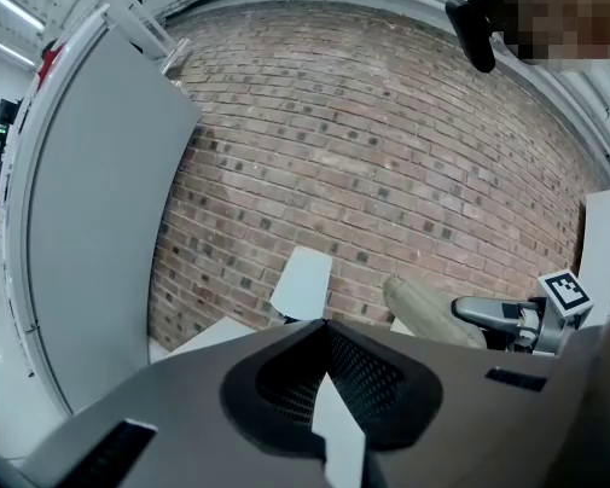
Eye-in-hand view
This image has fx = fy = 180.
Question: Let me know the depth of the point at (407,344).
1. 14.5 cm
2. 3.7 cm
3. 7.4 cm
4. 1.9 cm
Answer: 3. 7.4 cm

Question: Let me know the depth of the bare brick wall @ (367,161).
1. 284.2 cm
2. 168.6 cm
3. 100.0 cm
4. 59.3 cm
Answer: 4. 59.3 cm

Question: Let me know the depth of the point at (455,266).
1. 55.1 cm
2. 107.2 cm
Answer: 1. 55.1 cm

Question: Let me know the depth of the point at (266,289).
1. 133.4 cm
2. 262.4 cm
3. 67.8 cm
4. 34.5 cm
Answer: 3. 67.8 cm

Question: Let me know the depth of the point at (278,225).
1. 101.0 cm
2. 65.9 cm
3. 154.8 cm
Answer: 2. 65.9 cm

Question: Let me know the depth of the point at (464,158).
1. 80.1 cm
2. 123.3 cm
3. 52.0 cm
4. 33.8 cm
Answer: 3. 52.0 cm

